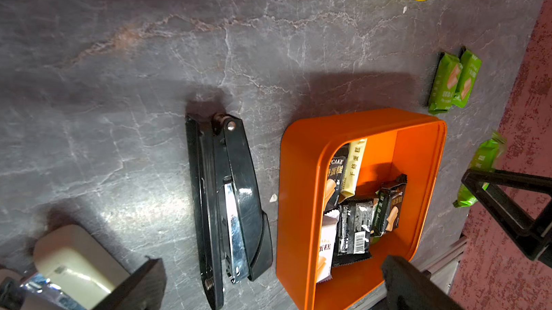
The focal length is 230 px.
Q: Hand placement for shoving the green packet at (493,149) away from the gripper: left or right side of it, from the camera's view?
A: left
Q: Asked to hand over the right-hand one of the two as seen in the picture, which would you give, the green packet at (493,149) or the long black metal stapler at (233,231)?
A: the green packet
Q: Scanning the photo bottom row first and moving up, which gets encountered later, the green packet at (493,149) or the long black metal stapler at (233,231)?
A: the green packet
